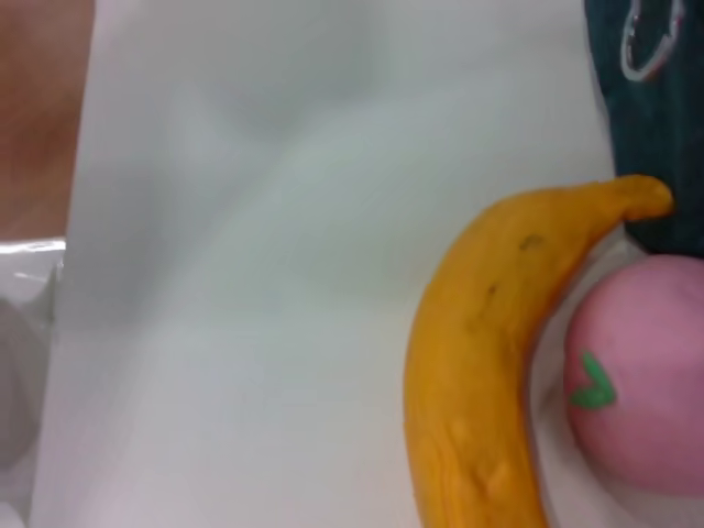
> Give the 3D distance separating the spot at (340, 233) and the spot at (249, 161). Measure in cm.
4.4
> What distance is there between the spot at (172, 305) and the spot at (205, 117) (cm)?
7.0
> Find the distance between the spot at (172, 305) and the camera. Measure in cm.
22.3
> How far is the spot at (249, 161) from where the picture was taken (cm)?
23.5
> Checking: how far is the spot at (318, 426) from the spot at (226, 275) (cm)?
5.9
